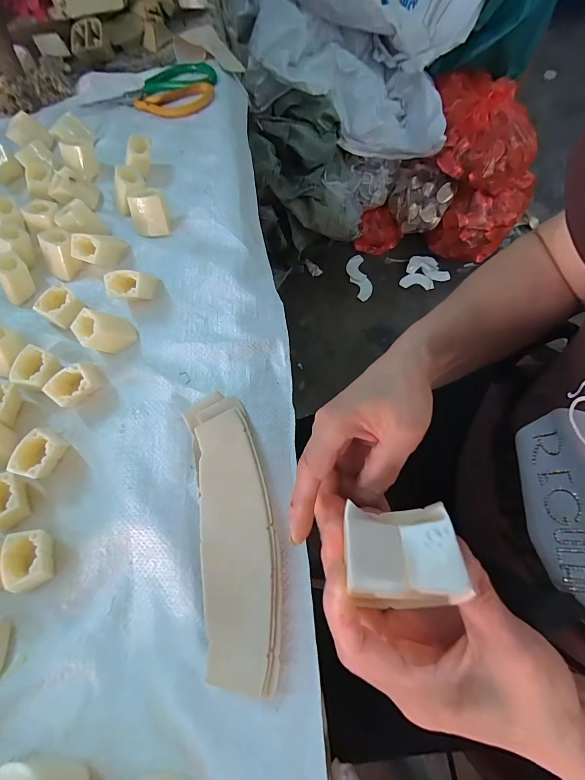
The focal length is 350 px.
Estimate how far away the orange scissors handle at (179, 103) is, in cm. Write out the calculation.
Endpoints: (135, 108), (214, 87)
Actual span ≈ 11.0 cm
Span in the image = √((214 - 135)² + (108 - 87)²) = 82 px
Depth = focal length · actual span / span in the image = 350 · 11.0 / 82 = 47.0 cm
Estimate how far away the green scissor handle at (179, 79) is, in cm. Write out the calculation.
Endpoints: (144, 82), (216, 72)
Actual span ≈ 10.1 cm
Span in the image = √((216 - 144)² + (82 - 72)²) = 73 px
Depth = focal length · actual span / span in the image = 350 · 10.1 / 73 = 48.4 cm
